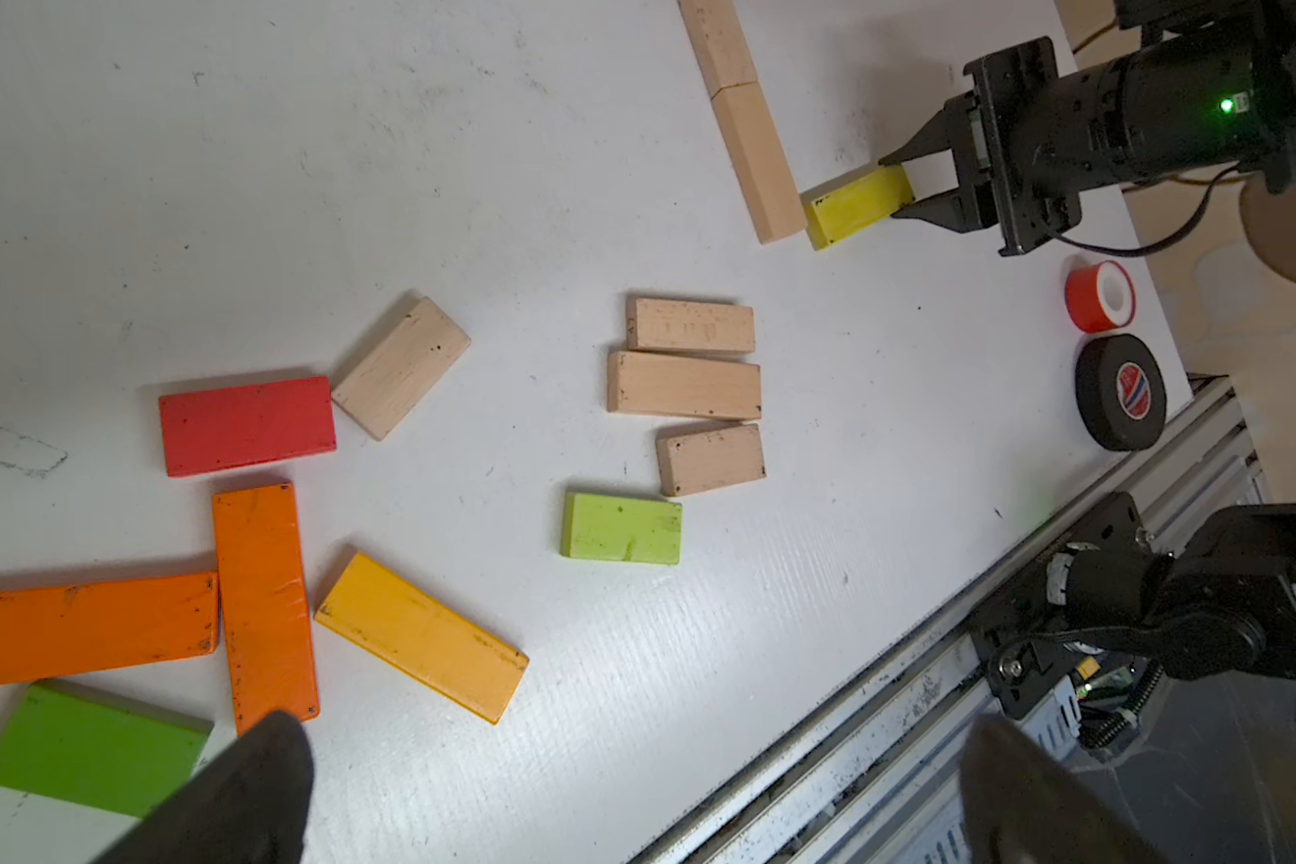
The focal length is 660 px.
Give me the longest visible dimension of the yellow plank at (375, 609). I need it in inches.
3.4 inches.
